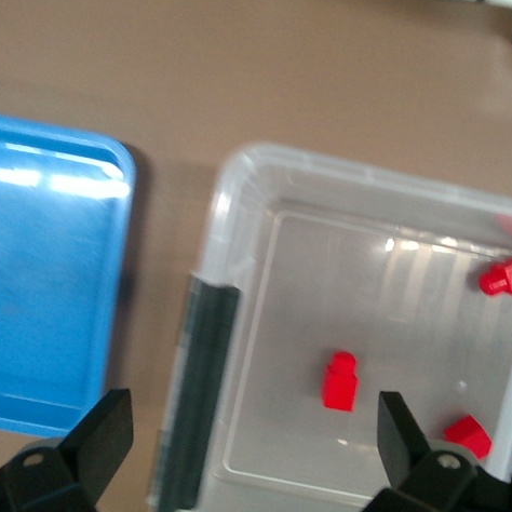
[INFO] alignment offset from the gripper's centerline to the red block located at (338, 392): right by 7 cm and down by 10 cm
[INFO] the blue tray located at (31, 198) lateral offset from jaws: left by 26 cm
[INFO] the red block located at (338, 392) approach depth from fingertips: 26 cm
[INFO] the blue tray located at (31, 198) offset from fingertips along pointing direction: 30 cm
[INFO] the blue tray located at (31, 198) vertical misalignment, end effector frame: up by 10 cm
